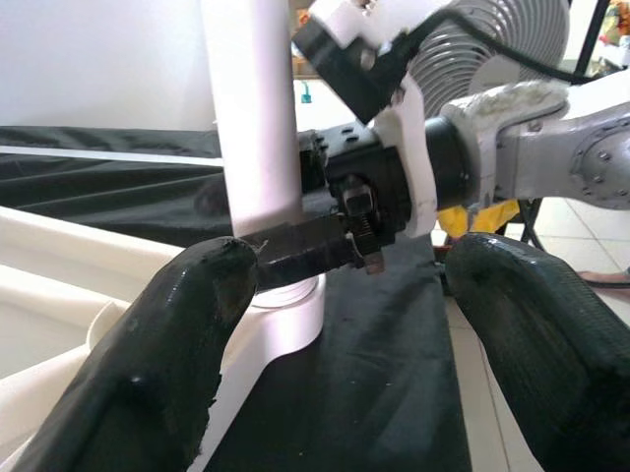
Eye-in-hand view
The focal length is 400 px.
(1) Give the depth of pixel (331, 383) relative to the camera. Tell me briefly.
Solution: 10.3 inches or so.
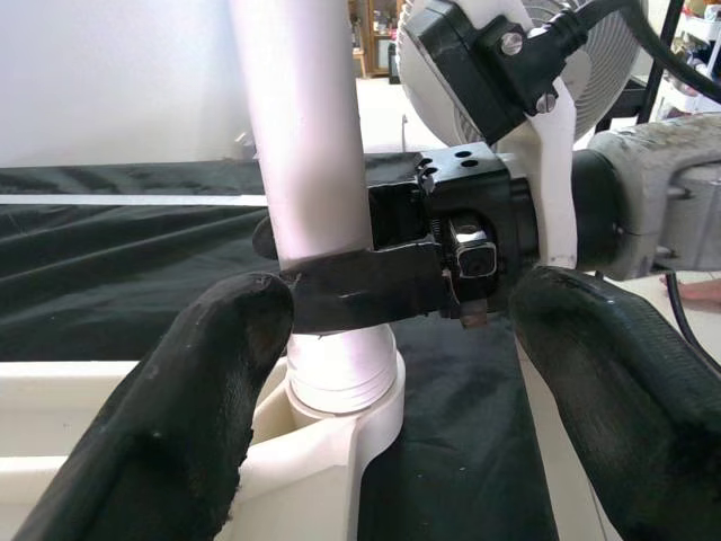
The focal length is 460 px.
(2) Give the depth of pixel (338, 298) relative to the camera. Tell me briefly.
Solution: 5.9 inches or so.
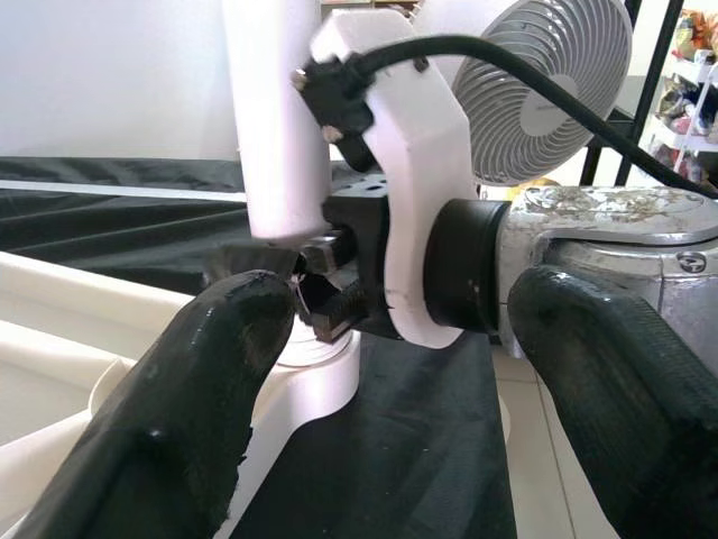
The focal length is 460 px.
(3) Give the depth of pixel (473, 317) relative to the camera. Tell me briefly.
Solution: 5.6 inches or so.
